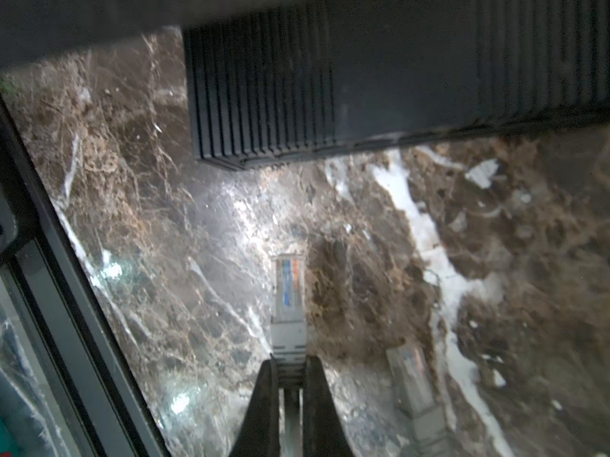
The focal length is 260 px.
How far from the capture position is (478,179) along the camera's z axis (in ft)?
0.316

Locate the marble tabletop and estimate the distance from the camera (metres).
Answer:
(203,257), 0.123 metres

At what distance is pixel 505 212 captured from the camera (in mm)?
95

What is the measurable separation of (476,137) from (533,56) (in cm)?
2.7

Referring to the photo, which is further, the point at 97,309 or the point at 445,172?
the point at 97,309

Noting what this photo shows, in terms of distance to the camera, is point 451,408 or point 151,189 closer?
point 451,408

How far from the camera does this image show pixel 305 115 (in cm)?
8.1

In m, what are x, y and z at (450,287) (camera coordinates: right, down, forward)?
(0.055, 0.021, 0.101)

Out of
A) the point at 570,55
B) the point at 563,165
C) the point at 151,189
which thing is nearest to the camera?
the point at 570,55

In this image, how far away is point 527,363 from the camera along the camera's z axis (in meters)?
0.098

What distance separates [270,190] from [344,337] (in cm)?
6.7

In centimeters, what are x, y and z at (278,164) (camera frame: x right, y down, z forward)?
(-1.2, -2.6, 11.0)

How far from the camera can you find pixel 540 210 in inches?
3.67

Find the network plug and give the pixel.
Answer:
(288, 292)

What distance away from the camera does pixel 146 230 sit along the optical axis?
0.422 ft

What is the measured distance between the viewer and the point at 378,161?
103 mm

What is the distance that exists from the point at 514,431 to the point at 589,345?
0.129 ft

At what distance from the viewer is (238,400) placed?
12.4 centimetres

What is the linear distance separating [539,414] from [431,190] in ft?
0.281
